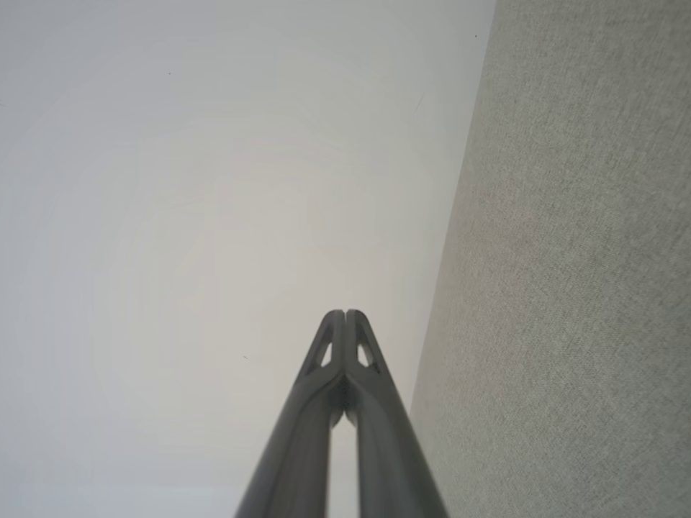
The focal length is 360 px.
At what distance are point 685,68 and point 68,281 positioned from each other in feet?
2.66

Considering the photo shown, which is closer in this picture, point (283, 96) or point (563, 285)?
point (563, 285)

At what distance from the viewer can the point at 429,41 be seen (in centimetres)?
47.5

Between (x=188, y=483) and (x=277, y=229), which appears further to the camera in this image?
(x=188, y=483)

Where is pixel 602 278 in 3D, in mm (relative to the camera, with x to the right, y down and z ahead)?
(118, 9, 163)

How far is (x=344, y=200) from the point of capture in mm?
585

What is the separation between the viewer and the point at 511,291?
0.793 feet

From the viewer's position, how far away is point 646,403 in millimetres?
140

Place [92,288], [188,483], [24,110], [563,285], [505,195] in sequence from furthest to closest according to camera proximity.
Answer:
[188,483] > [92,288] > [24,110] > [505,195] > [563,285]

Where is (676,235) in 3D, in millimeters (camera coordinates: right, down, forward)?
(121, -9, 128)

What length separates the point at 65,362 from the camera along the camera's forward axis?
721 mm

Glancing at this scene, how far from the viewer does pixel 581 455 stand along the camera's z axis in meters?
0.17

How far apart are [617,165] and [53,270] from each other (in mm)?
793

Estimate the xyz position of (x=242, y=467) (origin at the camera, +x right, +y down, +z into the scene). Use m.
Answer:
(-0.268, 0.544, 0.914)

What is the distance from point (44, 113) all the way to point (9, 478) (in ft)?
3.34

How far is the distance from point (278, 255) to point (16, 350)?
23.39 inches

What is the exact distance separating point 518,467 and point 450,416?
0.13 meters

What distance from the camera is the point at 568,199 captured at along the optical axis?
187 millimetres

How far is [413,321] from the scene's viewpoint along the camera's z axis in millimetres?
717

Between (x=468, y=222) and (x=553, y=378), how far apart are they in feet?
0.54

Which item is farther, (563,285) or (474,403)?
(474,403)

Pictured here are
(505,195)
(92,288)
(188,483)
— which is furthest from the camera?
(188,483)

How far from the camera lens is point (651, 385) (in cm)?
13.8
